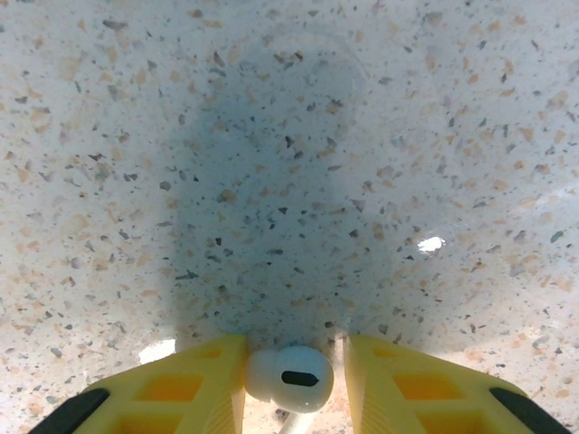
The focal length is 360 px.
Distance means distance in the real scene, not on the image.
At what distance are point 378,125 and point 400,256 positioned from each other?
3.2 cm

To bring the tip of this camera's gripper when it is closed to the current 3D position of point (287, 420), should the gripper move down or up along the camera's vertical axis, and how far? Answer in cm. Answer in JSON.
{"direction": "down", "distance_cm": 2.1}

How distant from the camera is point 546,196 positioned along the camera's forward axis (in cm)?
8.3

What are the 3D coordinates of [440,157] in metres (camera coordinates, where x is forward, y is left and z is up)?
(0.079, -0.034, 0.014)

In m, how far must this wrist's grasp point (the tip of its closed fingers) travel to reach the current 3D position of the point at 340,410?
0.024

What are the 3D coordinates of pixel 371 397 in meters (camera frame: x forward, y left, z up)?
(0.066, -0.015, -0.033)

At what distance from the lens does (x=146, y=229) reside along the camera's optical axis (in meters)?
0.082

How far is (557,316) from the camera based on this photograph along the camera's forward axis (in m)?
0.093

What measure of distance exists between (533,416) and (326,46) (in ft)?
0.247

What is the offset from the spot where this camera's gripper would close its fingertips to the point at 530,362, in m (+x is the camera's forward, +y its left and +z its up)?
(0.004, -0.065, -0.004)

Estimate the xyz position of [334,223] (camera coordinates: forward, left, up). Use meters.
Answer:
(0.083, -0.010, -0.001)

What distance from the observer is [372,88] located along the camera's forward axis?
2.94 inches

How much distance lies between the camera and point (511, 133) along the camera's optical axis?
0.256 feet

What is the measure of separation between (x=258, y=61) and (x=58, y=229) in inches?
2.35

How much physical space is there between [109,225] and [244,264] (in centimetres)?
3.3

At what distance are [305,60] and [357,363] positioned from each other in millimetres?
65

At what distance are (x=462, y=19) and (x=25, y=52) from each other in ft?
0.291

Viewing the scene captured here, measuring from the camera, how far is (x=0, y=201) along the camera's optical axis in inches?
3.13

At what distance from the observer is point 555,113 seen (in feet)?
0.253

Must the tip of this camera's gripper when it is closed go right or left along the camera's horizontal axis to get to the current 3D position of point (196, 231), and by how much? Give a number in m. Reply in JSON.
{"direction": "left", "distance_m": 0.023}

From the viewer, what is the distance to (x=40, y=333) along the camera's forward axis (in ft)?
0.294

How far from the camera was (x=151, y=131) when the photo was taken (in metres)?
0.076
